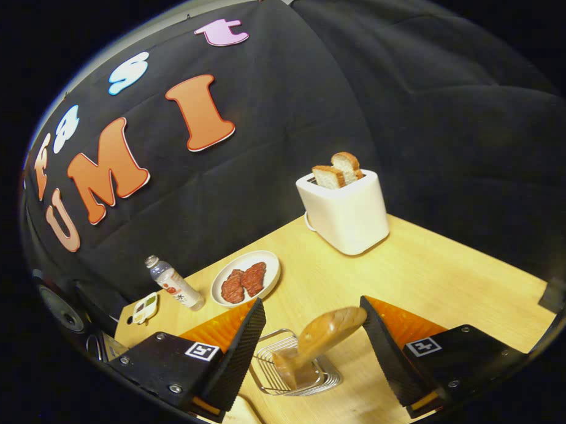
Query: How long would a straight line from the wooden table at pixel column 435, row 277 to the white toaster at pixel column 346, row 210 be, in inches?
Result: 7.8 inches
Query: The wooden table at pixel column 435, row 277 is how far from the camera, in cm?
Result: 21.8 centimetres
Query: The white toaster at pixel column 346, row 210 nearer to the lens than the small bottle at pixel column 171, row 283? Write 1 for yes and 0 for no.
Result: 1
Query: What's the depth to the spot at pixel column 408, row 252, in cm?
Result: 29.5 centimetres
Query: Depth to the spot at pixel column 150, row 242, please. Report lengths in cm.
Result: 59.0 centimetres
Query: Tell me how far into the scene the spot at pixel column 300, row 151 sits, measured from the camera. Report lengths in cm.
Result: 63.9 centimetres
